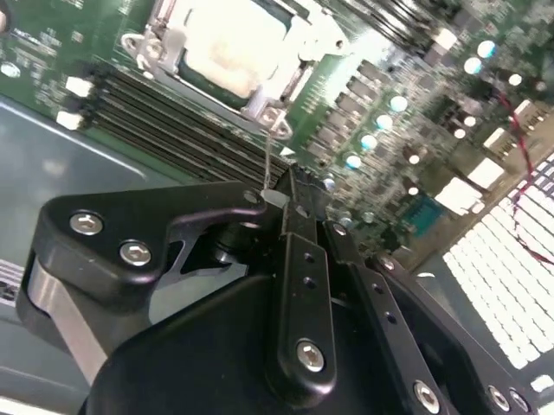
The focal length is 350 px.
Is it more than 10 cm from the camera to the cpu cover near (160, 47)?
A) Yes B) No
A
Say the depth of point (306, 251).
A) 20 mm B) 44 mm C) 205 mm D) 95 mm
D
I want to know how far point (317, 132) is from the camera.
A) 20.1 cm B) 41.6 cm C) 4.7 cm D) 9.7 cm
A
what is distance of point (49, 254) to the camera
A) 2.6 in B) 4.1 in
A
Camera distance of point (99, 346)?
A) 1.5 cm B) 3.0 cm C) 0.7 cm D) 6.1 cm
D
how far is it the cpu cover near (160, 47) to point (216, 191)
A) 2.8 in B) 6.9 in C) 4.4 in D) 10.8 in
C
